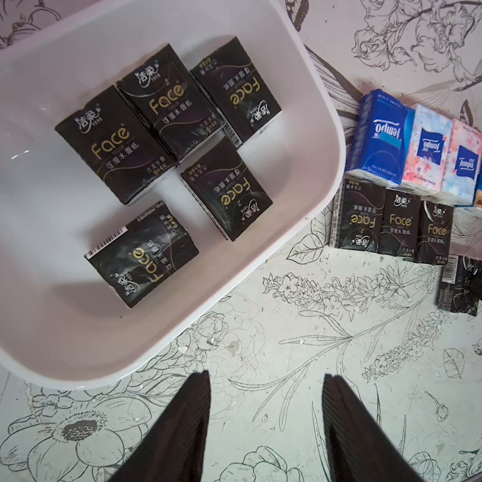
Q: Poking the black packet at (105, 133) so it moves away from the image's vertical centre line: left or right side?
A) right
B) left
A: A)
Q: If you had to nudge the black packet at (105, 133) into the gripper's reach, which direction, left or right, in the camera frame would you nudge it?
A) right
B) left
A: A)
